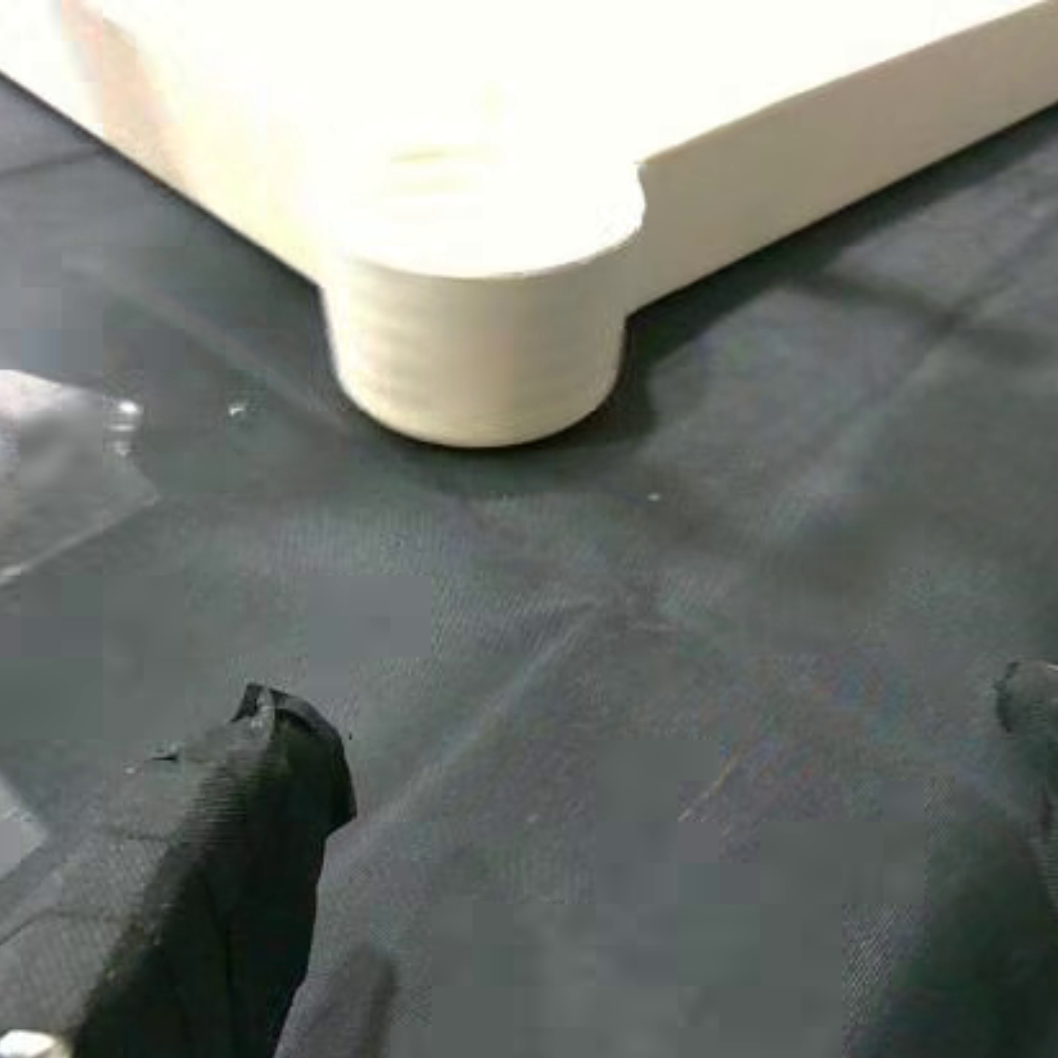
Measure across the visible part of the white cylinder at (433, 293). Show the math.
Actual span ≈ 5.3 cm
Edges: (325, 283), (627, 311)
Span in pixels = √((627 - 325)² + (311 - 283)²) = 303 px
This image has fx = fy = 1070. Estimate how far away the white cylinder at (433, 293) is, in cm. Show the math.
Distance from the camera = focal length · actual span / span in pixels = 1070 · 5.3 / 303 = 18.7 cm
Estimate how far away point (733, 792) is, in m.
0.151
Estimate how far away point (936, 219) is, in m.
0.268
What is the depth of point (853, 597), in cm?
18.0
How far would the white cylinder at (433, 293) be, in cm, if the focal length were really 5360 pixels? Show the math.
Distance from the camera = focal length · actual span / span in pixels = 5360 · 5.3 / 303 = 93.8 cm
